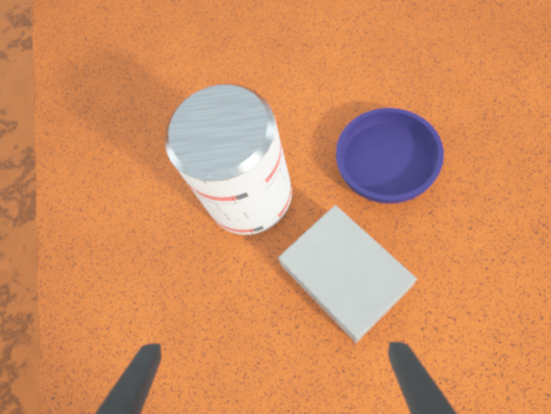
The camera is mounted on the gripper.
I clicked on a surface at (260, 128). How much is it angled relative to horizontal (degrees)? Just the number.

0

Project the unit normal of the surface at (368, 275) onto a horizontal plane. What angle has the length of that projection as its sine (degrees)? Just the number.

0

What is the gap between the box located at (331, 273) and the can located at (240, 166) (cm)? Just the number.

2.9

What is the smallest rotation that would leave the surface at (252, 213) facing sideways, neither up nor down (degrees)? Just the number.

0

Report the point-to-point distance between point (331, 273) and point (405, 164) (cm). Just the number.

12.0

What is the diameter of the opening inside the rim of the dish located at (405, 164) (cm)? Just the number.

7.8

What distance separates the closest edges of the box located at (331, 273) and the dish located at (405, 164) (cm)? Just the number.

2.4

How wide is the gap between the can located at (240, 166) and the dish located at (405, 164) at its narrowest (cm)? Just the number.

4.2

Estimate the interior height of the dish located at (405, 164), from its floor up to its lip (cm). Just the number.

1.4

